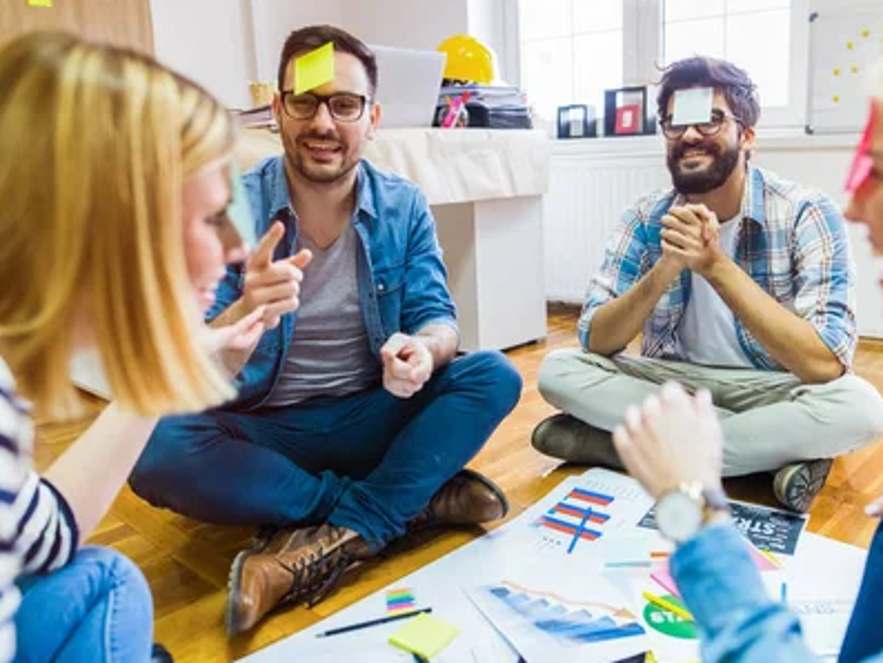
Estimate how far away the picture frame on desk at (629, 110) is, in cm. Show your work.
Opposite edges: (602, 116), (655, 116)
Real span parallel to the image plane ≈ 22.0 cm
Apparent span = 655 - 602 = 53 px
Focal length ≈ 800 px
Depth = focal length * real span / apparent span = 800 * 22.0 / 53 = 332.1 cm
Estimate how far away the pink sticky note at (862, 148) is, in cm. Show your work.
Opposite edges: (875, 107), (847, 194)
Real span parallel to the image plane ≈ 7.2 cm
Apparent span = sqrt((875 - 847)^2 + (194 - 107)^2) = 91 px
Depth = focal length * real span / apparent span = 800 * 7.2 / 91 = 63.3 cm
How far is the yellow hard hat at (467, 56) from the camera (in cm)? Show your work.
Opposite edges: (438, 50), (491, 51)
Real span parallel to the image plane ≈ 21.0 cm
Apparent span = sqrt((491 - 438)^2 + (51 - 50)^2) = 53 px
Depth = focal length * real span / apparent span = 800 * 21.0 / 53 = 317.0 cm
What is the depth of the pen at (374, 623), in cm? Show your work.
Opposite edges: (317, 635), (432, 608)
Real span parallel to the image plane ≈ 17.1 cm
Apparent span = sqrt((432 - 317)^2 + (635 - 608)^2) = 118 px
Depth = focal length * real span / apparent span = 800 * 17.1 / 118 = 115.9 cm
